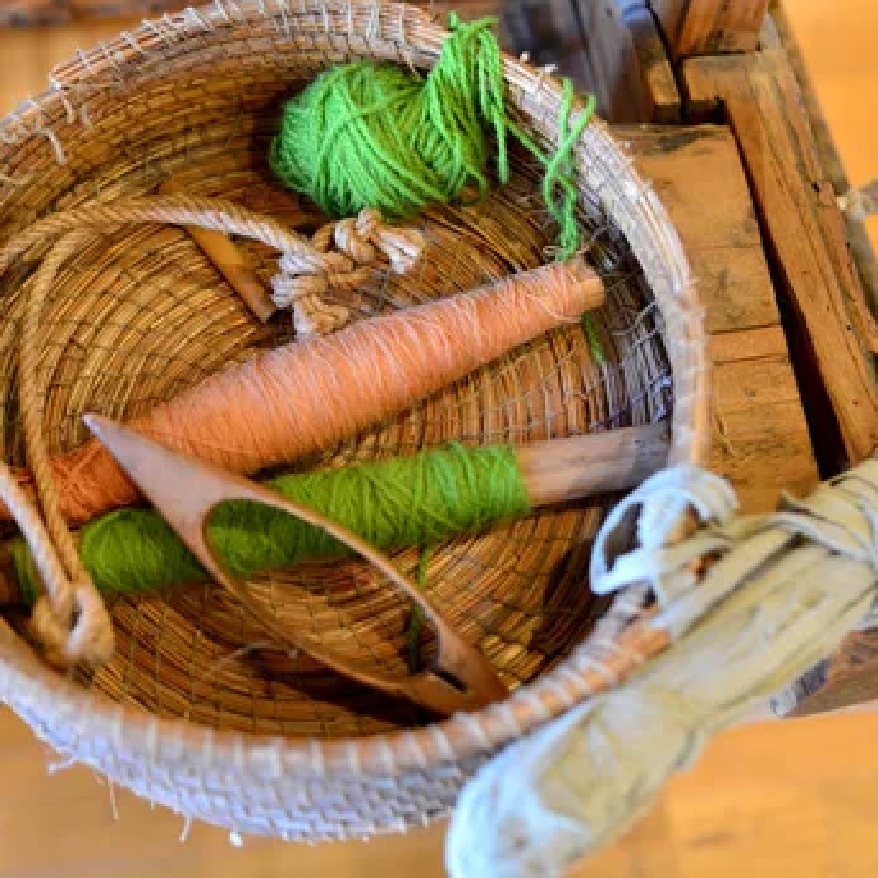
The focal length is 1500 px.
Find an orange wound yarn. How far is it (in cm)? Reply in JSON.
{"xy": [334, 382], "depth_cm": 66.5}
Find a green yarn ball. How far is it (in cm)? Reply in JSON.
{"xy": [400, 131], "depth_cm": 66.8}
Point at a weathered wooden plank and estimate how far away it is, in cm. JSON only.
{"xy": [807, 254], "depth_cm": 71.0}
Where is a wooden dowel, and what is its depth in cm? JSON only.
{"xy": [533, 462], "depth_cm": 65.4}
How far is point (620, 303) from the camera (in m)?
0.695
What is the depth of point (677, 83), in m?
0.765
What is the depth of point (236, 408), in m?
0.663
